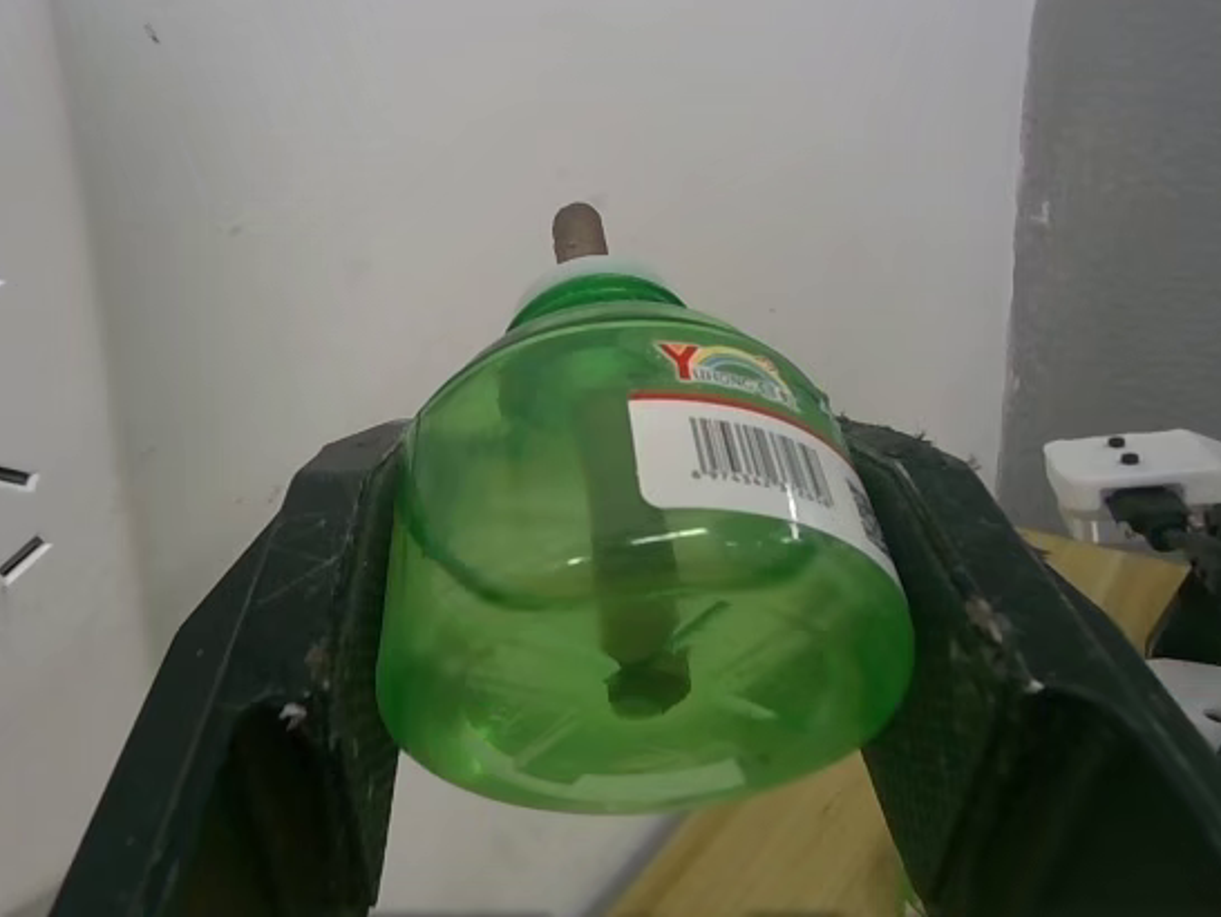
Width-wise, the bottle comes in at 4.8 centimeters.
